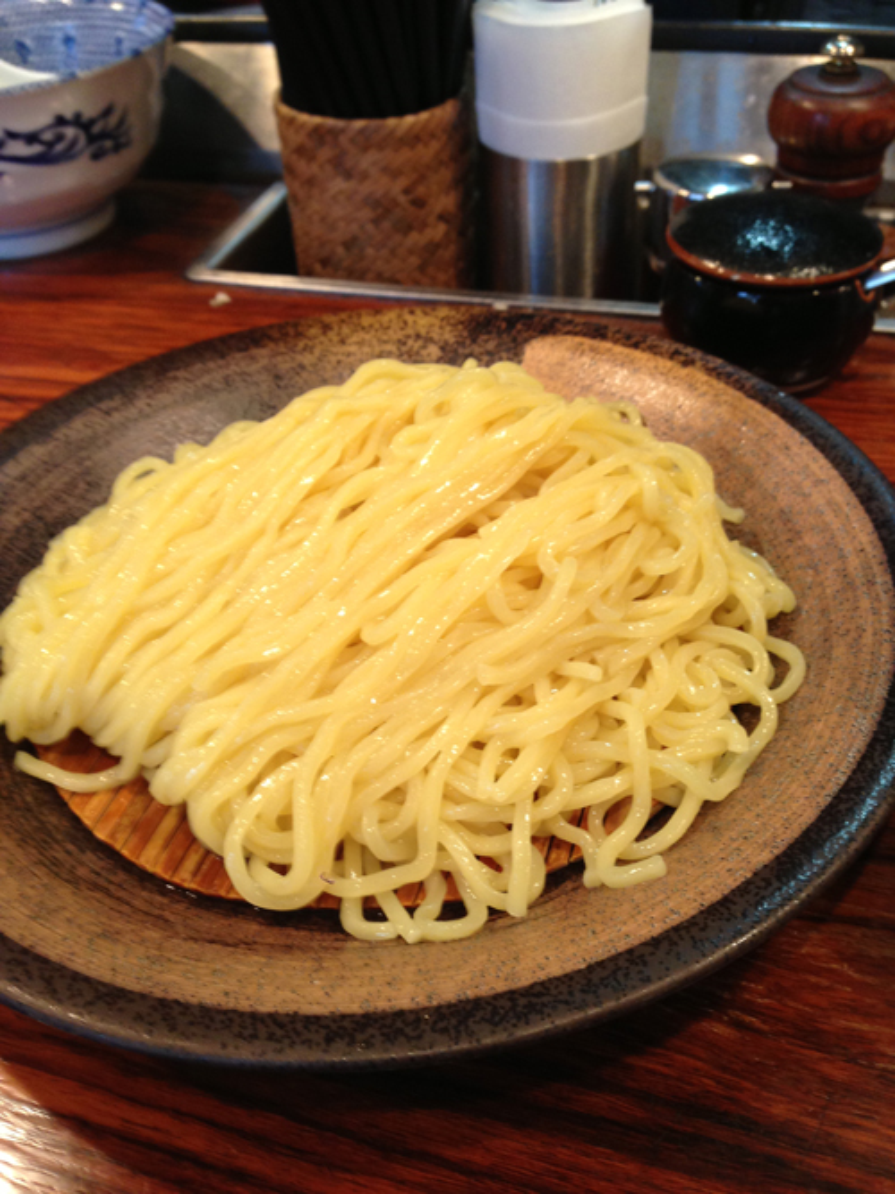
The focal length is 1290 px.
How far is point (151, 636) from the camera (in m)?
0.365
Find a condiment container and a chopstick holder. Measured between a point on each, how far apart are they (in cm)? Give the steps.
Condiment container: pixel (695, 188), depth ≈ 54.2 cm
Chopstick holder: pixel (382, 196), depth ≈ 54.1 cm
Offset across the image ≈ 13.2 cm
Depth offset = 54.2 − 54.1 = 0.1 cm
Straight-line distance = √(offset across the image² + depth offset²) = √(13.2² + 0.1²) = 13.2 cm
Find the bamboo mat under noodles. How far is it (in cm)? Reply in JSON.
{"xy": [176, 840], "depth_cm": 34.8}
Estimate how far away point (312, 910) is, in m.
0.335
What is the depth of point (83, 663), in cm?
35.9
